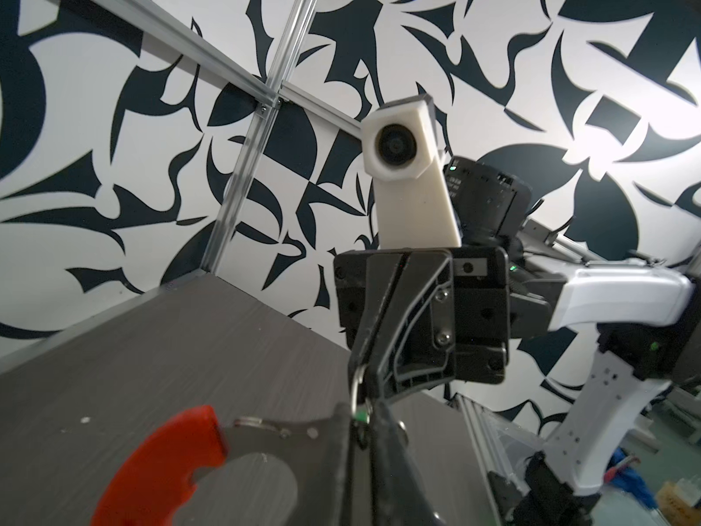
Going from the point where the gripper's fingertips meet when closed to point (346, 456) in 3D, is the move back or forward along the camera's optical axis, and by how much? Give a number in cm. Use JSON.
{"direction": "back", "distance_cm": 2.4}

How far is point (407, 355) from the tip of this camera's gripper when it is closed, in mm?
57

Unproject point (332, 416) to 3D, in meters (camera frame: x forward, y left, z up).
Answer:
(0.085, 0.005, -0.041)

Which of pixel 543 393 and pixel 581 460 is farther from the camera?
pixel 543 393

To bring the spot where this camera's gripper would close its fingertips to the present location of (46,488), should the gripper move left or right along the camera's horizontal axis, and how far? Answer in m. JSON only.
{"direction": "left", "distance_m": 0.289}

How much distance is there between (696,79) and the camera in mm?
548

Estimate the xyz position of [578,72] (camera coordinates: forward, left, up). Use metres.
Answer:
(0.573, -0.461, 0.362)

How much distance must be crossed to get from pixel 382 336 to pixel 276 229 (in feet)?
2.18

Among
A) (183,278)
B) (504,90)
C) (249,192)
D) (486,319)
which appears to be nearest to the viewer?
(486,319)

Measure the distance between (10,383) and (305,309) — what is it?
51.3 cm

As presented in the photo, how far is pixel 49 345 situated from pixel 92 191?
20.4cm

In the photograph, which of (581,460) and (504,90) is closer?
(581,460)

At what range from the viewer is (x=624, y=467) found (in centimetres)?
78.0

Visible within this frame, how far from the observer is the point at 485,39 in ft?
1.91

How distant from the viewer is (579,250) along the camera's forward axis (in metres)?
0.65

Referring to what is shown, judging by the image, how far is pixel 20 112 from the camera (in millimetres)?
289

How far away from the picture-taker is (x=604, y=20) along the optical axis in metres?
0.55

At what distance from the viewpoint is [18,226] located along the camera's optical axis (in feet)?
1.10

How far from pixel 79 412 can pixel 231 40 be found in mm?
544

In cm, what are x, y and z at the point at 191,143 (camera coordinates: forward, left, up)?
(52.5, 28.4, 20.0)

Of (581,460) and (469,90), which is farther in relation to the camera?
(469,90)

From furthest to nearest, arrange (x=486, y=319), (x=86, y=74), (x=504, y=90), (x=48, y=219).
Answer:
(x=504, y=90) > (x=48, y=219) > (x=86, y=74) > (x=486, y=319)

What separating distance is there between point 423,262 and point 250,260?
2.238 feet

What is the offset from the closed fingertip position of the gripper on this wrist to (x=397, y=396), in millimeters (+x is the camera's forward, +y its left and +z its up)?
(28, -18, -5)

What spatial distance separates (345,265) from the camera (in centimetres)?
17.2

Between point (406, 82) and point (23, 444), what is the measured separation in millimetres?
765

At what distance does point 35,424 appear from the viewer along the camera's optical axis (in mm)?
327
